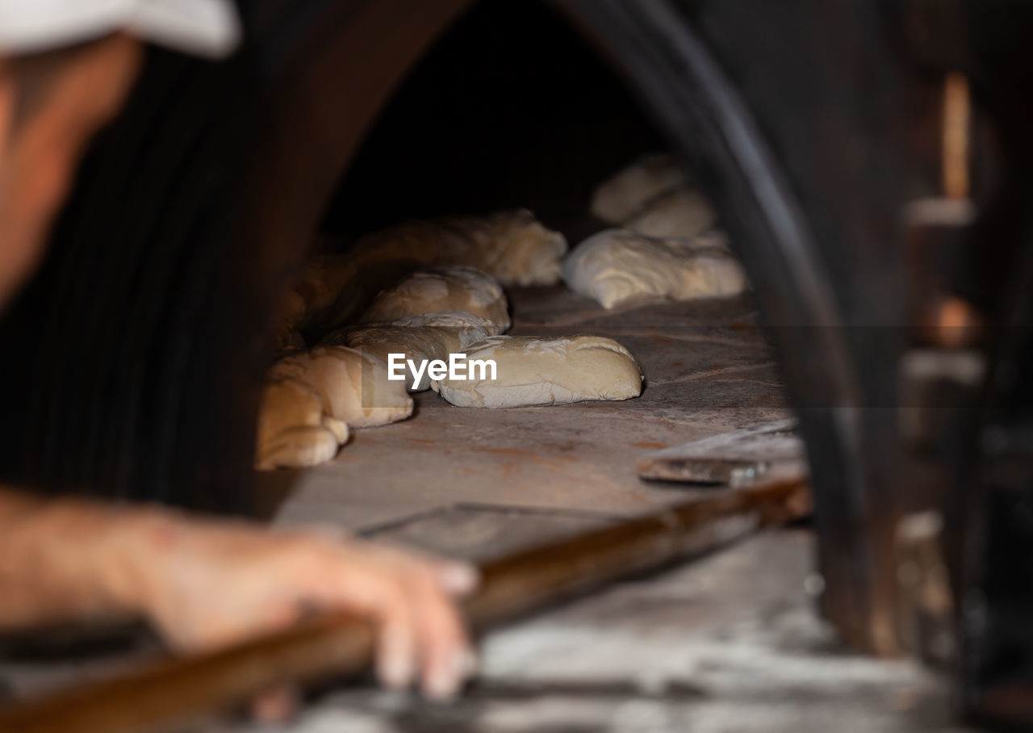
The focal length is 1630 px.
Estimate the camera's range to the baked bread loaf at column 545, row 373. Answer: 197.3 cm.
